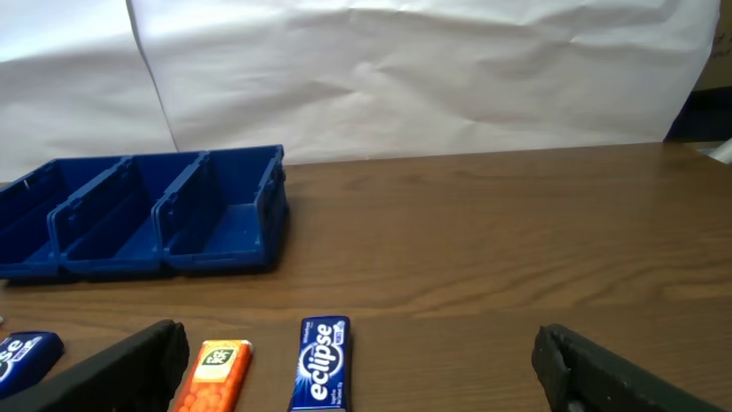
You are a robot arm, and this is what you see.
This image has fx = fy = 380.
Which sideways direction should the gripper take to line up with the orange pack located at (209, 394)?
left
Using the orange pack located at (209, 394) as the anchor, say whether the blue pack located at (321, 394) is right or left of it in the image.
right
